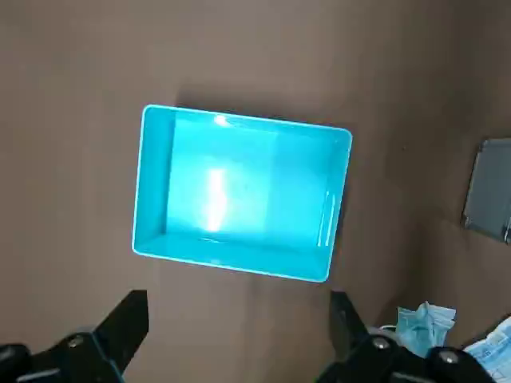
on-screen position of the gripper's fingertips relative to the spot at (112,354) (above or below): above
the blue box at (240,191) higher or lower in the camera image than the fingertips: higher
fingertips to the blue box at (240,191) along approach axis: 431 millimetres
